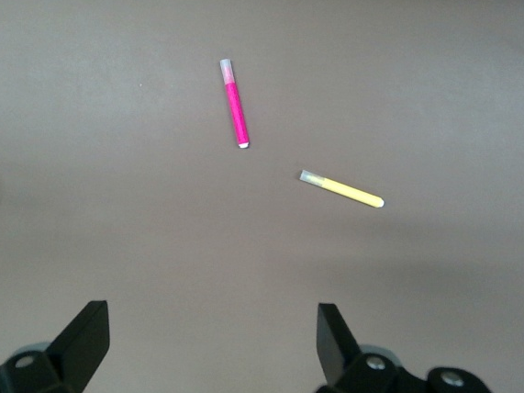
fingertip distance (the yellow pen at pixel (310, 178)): 402 mm
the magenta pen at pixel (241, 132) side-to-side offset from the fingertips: Right by 16 mm
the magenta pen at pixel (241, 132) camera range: 535 mm
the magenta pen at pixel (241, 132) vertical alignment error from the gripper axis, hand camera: Up by 91 mm
